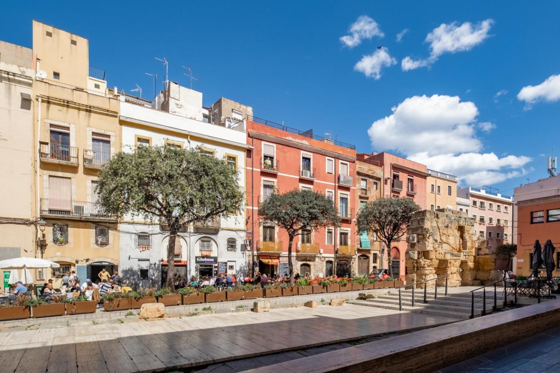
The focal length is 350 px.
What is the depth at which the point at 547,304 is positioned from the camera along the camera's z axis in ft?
29.6

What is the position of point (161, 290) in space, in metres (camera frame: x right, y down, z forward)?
(-4.57, 4.03, 13.74)

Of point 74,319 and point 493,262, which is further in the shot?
point 493,262

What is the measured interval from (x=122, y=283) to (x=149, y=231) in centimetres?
356

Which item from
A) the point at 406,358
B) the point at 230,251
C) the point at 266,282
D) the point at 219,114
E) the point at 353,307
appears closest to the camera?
the point at 406,358

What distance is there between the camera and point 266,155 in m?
30.3

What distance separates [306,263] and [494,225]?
1368 inches

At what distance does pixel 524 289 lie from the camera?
1388cm

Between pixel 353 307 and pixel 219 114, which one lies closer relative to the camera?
pixel 353 307

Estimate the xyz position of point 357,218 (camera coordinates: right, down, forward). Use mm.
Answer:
(7112, 2962, 32375)

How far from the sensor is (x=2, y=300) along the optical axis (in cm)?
1349

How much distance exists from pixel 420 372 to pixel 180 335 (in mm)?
6874

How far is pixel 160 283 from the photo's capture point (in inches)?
918

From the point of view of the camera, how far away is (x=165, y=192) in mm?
15938

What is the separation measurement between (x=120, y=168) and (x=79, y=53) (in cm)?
1530

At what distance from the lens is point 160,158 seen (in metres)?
16.6

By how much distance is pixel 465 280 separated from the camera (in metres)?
20.8

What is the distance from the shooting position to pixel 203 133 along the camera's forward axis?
87.4 ft

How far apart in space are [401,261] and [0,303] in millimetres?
35540

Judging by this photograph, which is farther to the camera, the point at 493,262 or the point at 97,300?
the point at 493,262

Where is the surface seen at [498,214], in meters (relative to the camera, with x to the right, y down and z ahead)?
(32.43, 4.12, 52.62)

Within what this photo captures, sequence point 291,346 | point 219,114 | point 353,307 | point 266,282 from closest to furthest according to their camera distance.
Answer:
point 291,346 → point 353,307 → point 266,282 → point 219,114

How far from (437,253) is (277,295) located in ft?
29.5
